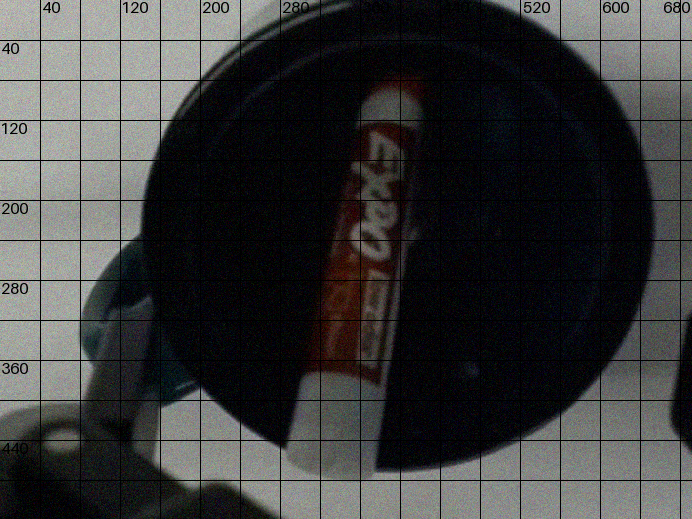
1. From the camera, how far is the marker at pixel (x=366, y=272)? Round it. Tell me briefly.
Estimated at 8 inches.
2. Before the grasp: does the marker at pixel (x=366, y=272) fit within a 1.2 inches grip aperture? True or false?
True.
